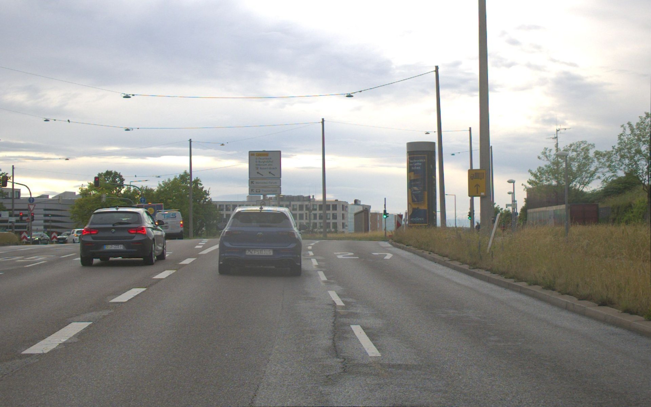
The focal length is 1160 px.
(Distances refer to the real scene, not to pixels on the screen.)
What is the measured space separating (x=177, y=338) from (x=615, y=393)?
490 cm

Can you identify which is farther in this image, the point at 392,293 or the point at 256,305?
the point at 392,293

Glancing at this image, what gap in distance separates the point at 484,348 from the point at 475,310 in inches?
180

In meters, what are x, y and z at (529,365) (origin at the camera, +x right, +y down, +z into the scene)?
(1.80, 1.44, 10.18)

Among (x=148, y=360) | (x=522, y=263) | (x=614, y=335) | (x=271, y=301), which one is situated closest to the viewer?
(x=148, y=360)

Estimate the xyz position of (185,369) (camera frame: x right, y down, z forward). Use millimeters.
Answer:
(-1168, 1433, 9864)

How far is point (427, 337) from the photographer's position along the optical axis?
12410mm

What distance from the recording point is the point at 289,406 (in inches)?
320

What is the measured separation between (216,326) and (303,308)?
2501 mm

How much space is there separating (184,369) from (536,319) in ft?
20.5

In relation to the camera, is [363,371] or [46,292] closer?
[363,371]

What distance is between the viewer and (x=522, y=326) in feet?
45.1

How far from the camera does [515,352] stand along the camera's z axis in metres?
11.2

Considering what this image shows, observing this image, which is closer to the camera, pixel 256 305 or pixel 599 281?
pixel 256 305

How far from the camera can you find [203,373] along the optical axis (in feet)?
31.5

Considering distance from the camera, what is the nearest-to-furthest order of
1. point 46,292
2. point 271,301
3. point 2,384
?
point 2,384, point 271,301, point 46,292

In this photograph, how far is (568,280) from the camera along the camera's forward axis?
60.7 feet

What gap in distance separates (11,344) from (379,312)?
17.7 feet

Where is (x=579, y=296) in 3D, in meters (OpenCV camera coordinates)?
(3.76, 1.41, 17.04)

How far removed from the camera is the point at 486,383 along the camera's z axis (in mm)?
9204

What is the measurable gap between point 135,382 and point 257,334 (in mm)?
3504

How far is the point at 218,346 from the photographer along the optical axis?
11410 millimetres

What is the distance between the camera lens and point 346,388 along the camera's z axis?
904 cm
